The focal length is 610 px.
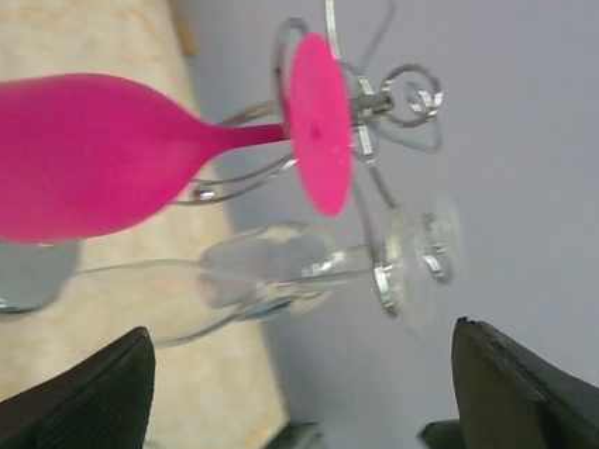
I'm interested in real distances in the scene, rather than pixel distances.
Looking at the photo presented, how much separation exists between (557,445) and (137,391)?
8.4cm

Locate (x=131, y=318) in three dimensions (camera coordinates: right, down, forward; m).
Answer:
(-0.168, 0.095, 0.609)

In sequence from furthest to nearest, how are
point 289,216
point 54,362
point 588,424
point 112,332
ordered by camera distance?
point 289,216 > point 112,332 > point 54,362 > point 588,424

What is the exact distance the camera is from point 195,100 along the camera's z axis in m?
0.804

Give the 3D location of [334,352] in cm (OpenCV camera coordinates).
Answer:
(5.0, 18.1, 85.1)

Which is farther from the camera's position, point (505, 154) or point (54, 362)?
point (505, 154)

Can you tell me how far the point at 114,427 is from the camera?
112 millimetres

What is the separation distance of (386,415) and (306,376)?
5.03 inches

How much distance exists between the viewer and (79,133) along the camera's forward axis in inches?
10.39

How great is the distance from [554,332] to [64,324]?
550 mm

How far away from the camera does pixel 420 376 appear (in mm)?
807

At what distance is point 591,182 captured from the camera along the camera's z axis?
26.77 inches

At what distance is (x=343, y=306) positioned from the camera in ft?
2.723

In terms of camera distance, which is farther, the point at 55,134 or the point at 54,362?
the point at 54,362

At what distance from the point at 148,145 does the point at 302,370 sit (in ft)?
2.159

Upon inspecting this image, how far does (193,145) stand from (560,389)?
208mm

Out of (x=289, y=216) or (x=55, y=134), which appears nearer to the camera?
(x=55, y=134)

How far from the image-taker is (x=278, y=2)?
806mm

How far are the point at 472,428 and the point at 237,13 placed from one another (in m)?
0.785

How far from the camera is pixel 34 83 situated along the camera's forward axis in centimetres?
28.5

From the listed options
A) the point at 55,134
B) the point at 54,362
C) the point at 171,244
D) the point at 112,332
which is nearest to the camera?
the point at 55,134

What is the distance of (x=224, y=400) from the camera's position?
713mm

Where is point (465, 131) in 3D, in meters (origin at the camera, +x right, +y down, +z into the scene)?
(0.199, -0.110, 0.732)
